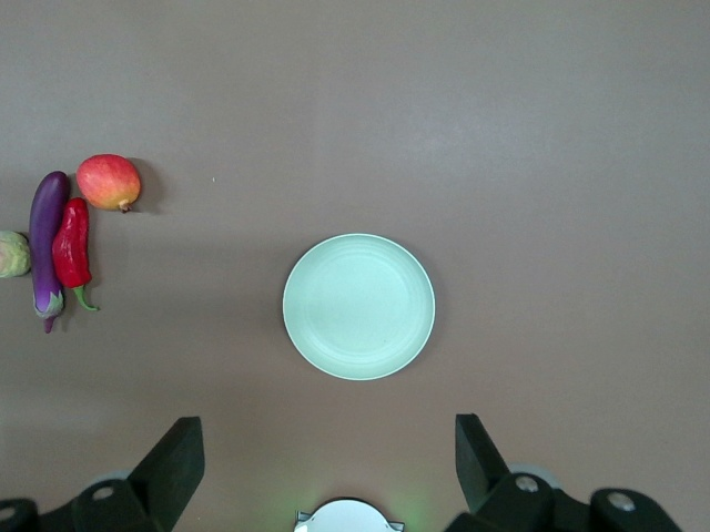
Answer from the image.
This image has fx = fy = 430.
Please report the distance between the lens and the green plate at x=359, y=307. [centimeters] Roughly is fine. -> The camera is 65 cm from the green plate at x=359, y=307.
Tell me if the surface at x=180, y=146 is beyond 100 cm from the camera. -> no
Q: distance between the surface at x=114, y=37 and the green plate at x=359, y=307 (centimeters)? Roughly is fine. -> About 52 cm apart.
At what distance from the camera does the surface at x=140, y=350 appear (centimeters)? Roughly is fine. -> Depth: 69 cm.
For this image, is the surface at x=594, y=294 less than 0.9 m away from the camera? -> yes
